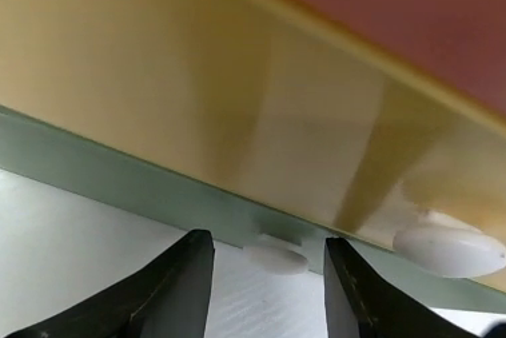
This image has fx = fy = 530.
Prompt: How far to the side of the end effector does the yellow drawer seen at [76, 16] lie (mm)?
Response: 21 mm to the left.

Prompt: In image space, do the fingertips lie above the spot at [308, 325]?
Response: Yes.

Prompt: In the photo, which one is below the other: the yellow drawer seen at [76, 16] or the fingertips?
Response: The fingertips.

